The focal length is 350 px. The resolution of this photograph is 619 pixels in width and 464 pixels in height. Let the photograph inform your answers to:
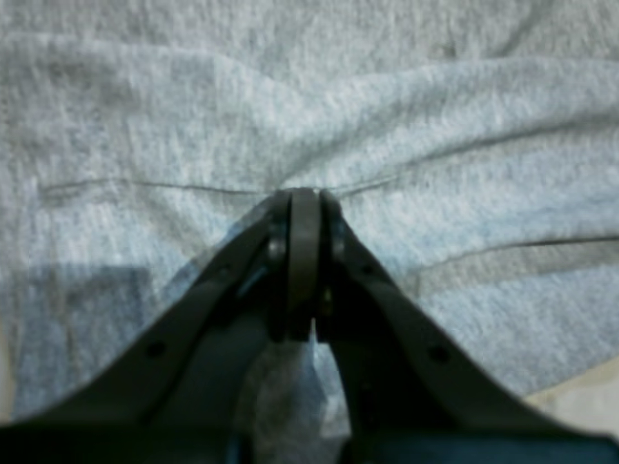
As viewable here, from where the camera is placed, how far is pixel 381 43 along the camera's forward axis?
0.453 ft

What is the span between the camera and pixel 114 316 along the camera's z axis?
0.389 ft

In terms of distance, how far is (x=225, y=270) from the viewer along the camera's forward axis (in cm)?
8.6

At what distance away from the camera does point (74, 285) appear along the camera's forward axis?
4.51 inches

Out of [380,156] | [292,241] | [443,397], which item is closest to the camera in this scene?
[443,397]

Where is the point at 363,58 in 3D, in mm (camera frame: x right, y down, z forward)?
(21, -68, 138)

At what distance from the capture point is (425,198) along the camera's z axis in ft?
0.470

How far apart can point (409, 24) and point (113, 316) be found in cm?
15.5

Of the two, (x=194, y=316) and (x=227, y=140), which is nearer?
(x=194, y=316)

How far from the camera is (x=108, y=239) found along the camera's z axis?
0.381 feet

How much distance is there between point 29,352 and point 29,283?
0.023 meters

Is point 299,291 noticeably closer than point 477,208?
Yes

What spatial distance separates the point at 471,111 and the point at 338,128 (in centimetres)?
5.8

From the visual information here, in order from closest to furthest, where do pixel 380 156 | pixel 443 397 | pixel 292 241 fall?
pixel 443 397 < pixel 292 241 < pixel 380 156

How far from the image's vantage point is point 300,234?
0.320ft

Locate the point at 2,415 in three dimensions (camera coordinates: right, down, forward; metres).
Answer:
(-0.103, 0.062, 0.114)

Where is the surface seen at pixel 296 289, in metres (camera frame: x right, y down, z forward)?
(-0.004, 0.016, 0.098)

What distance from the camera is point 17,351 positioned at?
0.112 meters

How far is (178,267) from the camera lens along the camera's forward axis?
12.3 cm

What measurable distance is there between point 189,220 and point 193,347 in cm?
6.9

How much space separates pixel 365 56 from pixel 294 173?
0.055 meters

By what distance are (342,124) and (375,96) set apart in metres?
0.017

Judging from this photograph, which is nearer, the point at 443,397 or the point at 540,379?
the point at 443,397
